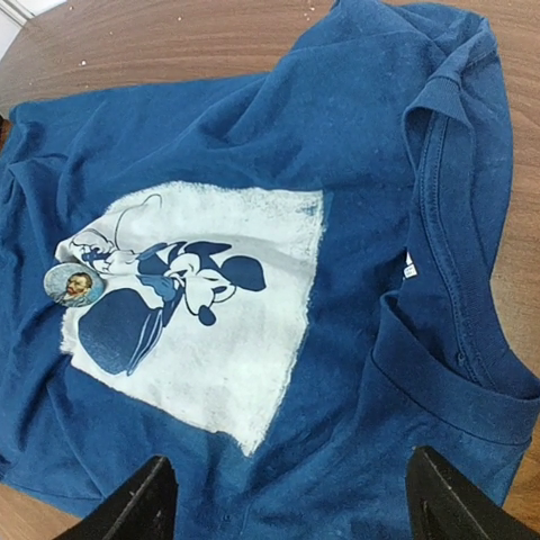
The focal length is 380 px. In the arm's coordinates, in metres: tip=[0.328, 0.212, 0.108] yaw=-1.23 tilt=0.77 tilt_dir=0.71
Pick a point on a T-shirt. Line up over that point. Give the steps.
T-shirt: pixel (287, 227)
Going straight down, the gripper lands at: (344, 435)
Gap right in the image: about -0.032 m
Gap up in the image: about 0.110 m
Image right, in the arm's axes = (cos(yaw), sin(yaw)) = (cos(-1.23), sin(-1.23)) = (0.334, -0.942)
Image up, in the arm's axes = (-sin(yaw), cos(yaw)) = (0.942, 0.334)
Move = gap right * image right + gap up * image up = -0.032 * (0.334, -0.942) + 0.110 * (0.942, 0.334) = (0.093, 0.067) m
Goal = tip + move = (0.328, 0.212) + (0.093, 0.067) = (0.421, 0.279) m
Length of the move = sqrt(0.093^2 + 0.067^2) = 0.115 m
Already lined up (within 0.02 m)? 0.115 >= 0.02, so no
